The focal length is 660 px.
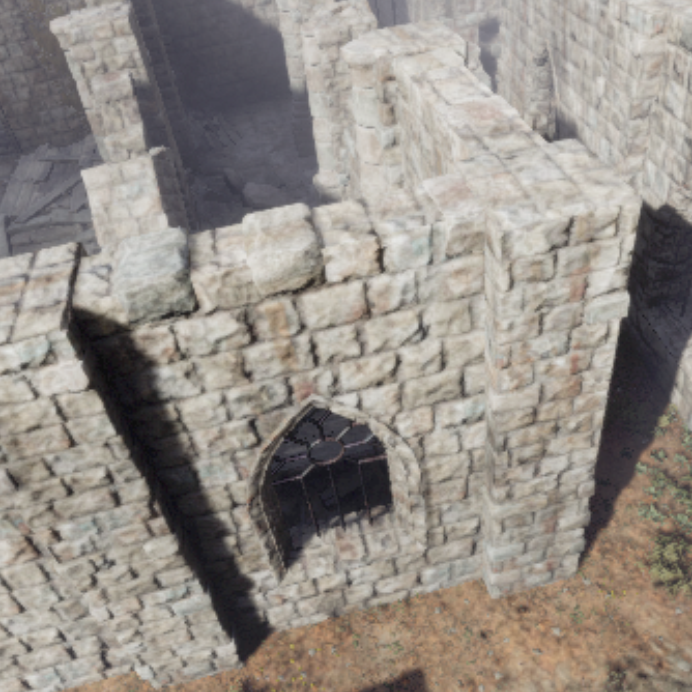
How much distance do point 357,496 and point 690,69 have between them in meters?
8.17

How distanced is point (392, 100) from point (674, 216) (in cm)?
509

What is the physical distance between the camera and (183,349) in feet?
20.2

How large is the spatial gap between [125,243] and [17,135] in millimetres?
21258

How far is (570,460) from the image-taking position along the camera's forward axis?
26.2 ft

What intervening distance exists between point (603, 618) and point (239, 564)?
510 cm

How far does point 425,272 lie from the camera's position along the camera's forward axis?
6.15 metres

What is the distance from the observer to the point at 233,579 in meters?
8.80

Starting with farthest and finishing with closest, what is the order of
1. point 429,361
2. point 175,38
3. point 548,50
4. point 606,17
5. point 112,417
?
point 175,38 → point 548,50 → point 606,17 → point 429,361 → point 112,417

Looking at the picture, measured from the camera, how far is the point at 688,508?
10412 millimetres

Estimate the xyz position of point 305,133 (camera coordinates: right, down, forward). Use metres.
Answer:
(-1.25, -6.59, 20.14)

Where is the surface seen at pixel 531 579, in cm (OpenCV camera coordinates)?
(265, 331, 969)

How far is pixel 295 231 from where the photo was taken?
5889mm

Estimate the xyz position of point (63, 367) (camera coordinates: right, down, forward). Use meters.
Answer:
(-2.38, 0.17, 5.56)

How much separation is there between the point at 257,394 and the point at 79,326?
1.87 metres

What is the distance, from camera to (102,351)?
6007 millimetres

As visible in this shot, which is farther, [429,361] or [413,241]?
[429,361]

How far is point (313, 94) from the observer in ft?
49.1

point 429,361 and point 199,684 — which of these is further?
point 199,684

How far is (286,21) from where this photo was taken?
1813 centimetres

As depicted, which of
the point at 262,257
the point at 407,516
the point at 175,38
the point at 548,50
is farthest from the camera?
the point at 175,38

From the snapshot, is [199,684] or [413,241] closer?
[413,241]

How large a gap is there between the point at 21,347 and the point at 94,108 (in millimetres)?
10271
